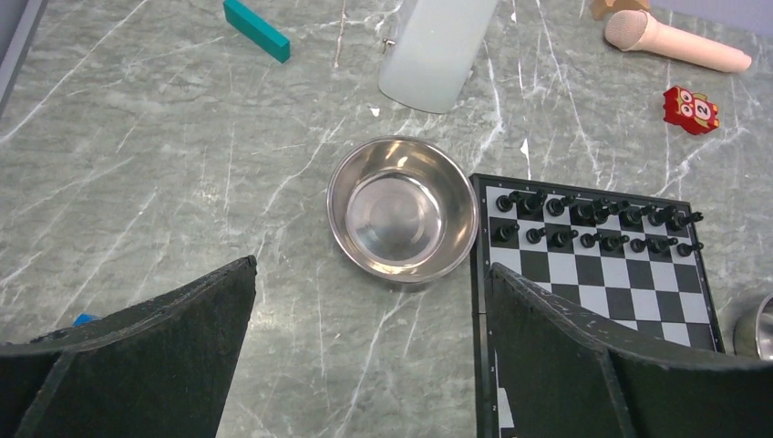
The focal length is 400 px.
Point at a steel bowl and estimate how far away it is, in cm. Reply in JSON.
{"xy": [401, 195], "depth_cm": 39.2}
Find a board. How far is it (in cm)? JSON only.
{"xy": [643, 287], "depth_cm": 41.1}
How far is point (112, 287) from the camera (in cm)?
31.3
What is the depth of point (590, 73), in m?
0.514
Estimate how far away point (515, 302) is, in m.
0.114
